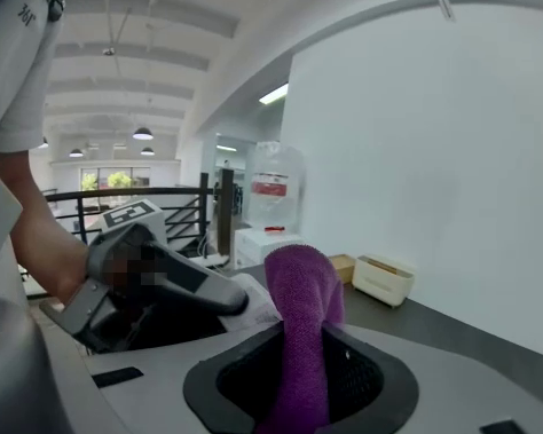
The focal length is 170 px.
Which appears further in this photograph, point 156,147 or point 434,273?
point 156,147

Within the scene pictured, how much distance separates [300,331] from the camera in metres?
0.082

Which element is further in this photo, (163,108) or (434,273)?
(163,108)

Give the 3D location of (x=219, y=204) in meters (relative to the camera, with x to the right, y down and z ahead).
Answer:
(-0.679, -0.169, 2.268)

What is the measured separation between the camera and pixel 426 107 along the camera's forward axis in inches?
17.24

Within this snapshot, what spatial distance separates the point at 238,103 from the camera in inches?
86.63

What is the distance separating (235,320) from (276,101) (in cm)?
447.3

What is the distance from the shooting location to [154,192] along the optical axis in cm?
184.1

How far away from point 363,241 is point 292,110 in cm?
94.2

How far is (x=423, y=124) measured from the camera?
1.503ft

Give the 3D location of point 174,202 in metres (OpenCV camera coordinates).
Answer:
(-1.731, -0.288, 2.998)

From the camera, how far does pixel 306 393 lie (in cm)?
6.3

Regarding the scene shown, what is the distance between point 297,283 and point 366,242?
0.690 metres

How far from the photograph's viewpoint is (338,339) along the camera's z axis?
0.068 m

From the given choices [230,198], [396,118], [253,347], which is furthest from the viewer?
[230,198]

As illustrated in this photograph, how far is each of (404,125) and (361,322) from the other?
2.413 ft

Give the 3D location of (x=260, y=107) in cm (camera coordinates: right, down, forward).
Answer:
(-32.8, -263.6, 390.1)

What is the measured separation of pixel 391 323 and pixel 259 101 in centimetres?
456.1

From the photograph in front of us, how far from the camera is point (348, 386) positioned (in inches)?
2.09

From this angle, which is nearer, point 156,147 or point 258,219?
point 258,219

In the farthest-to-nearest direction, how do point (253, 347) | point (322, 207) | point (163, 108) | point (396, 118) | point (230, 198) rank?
1. point (163, 108)
2. point (230, 198)
3. point (322, 207)
4. point (396, 118)
5. point (253, 347)

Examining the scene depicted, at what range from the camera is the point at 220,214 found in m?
2.261

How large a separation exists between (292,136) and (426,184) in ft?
2.705
